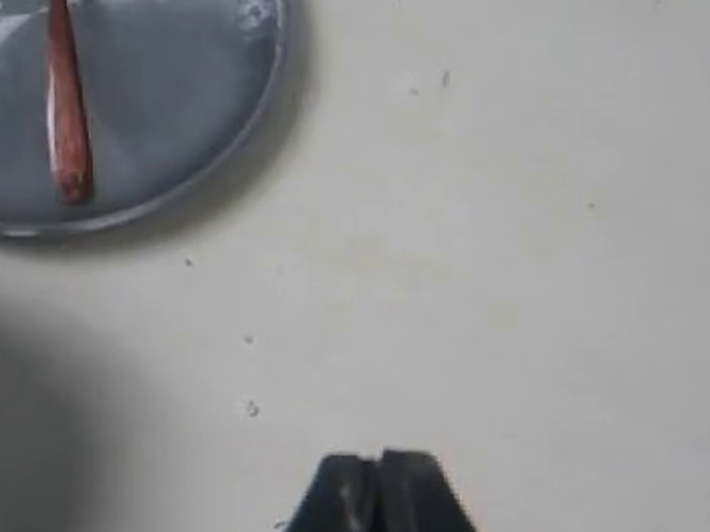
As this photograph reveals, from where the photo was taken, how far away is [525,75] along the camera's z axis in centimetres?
44.6

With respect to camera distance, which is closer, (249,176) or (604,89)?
(249,176)

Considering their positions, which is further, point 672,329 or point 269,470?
point 672,329

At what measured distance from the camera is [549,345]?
1.357 feet

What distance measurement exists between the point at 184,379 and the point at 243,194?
79 millimetres

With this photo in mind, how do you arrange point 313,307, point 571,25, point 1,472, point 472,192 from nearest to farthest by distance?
1. point 1,472
2. point 313,307
3. point 472,192
4. point 571,25

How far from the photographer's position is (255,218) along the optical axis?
403 millimetres

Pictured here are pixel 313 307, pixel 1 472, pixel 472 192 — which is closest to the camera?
pixel 1 472

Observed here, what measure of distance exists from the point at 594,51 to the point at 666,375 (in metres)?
0.15

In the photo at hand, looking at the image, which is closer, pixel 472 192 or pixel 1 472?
pixel 1 472

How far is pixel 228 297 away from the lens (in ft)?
1.29

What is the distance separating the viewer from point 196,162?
0.39 metres

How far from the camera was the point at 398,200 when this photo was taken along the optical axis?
1.370 ft

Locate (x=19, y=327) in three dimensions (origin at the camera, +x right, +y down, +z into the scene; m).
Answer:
(-0.124, 0.023, 0.374)

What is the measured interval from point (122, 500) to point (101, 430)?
0.03 meters

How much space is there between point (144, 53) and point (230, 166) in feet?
0.19

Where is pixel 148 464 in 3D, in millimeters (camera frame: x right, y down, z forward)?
(-76, 73, 370)

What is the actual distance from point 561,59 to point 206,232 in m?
0.18

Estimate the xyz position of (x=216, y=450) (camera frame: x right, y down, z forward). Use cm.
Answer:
(-5.2, 6.9, 37.6)

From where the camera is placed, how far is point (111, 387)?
1.229 ft

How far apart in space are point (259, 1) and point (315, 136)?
6.0 cm

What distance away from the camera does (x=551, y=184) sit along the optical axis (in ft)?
1.42

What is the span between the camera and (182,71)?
0.41m
